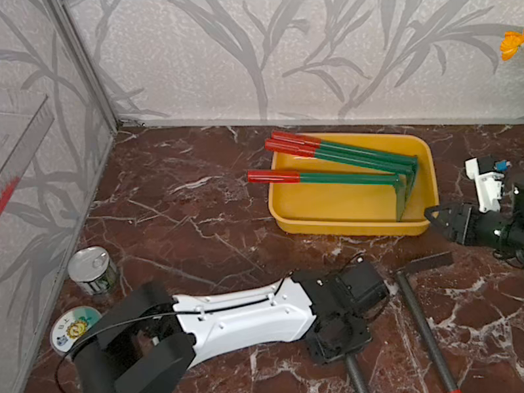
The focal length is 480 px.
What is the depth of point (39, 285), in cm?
96.6
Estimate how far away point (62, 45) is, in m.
1.048
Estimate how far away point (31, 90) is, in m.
0.947
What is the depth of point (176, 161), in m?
1.167
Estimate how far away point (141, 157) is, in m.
1.170
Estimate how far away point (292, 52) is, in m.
1.122
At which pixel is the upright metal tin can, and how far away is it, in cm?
(91, 267), 91.5 cm
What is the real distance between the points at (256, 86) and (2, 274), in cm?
65.3
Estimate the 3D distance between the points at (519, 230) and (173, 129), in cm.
88.0
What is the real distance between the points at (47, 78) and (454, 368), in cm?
97.8
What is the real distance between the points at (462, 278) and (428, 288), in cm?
7.4
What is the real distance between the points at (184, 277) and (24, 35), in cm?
55.8
